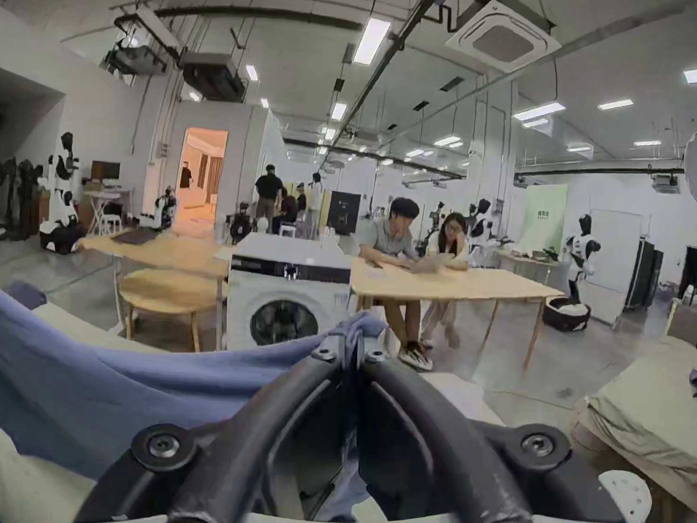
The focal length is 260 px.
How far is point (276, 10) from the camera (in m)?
2.73
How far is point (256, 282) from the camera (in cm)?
115.8
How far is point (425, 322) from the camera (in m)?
2.15
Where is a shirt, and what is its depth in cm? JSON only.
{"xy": [373, 232], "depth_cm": 211.7}
